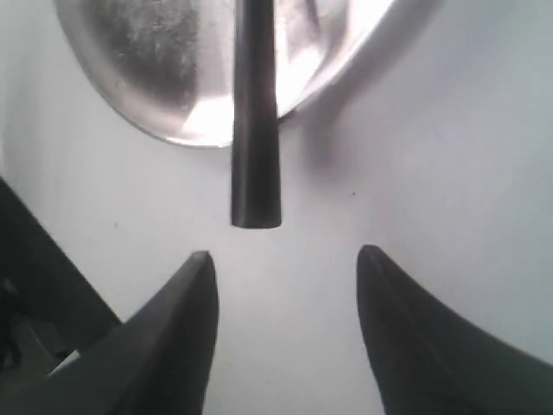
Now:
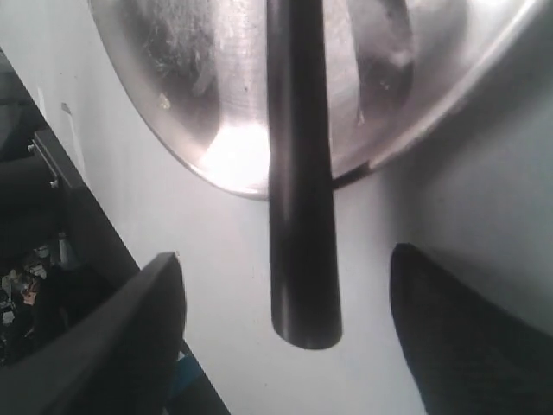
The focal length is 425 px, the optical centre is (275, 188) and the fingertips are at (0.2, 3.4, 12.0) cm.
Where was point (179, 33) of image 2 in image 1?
[141, 29]
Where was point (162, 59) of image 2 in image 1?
[121, 49]
